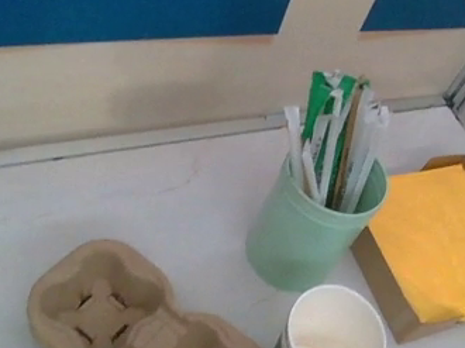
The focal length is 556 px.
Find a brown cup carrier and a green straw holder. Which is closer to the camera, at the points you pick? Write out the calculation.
Brown cup carrier: at (150, 344), depth ~ 45.8 cm
Green straw holder: at (311, 224), depth ~ 52.2 cm
Comparison: 45.8 < 52.2
Closer: brown cup carrier
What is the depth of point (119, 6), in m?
0.55
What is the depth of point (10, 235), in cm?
55.7
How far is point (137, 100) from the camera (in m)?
0.67
